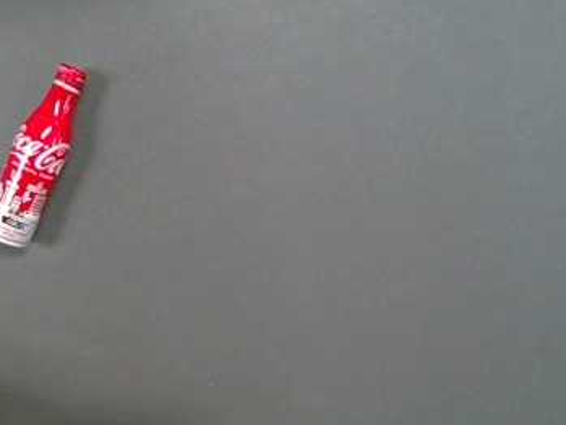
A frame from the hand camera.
How much distance separates the camera from the spot at pixel column 375, row 320?
Depth: 27.9 inches.

Straight-line distance, the spot at pixel column 326, row 242 to the spot at pixel column 388, row 93?
approx 6.7 inches

does the spot at pixel column 360, row 180 sit further than 60 inches away from the lens
(Y/N)
N.

Along the viewing direction, how far away is the spot at pixel column 34, row 271?
25.7 inches.

